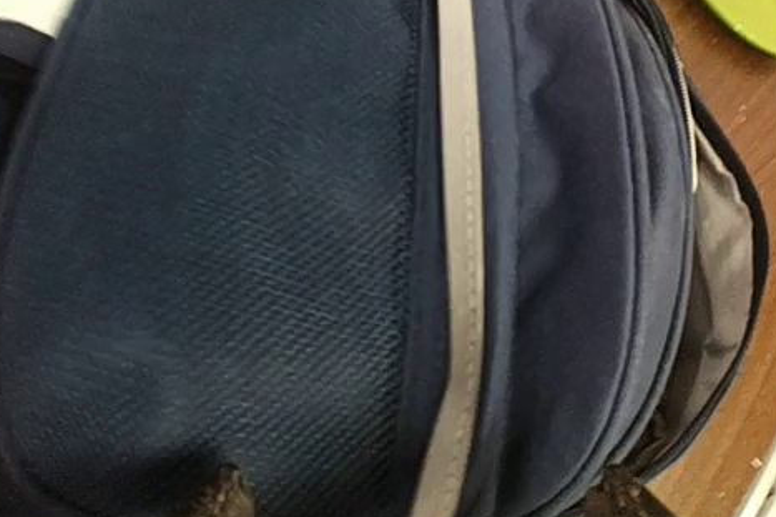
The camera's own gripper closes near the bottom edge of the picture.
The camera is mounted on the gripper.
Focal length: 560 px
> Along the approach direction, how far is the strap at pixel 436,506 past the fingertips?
0.7 cm
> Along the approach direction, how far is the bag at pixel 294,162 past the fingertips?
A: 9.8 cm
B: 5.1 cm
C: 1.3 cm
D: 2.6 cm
B
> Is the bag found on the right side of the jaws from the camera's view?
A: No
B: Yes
A
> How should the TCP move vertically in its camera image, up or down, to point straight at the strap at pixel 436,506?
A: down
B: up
A
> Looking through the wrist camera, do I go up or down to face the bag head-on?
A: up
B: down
A
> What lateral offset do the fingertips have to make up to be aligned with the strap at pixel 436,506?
right by 0.3 cm
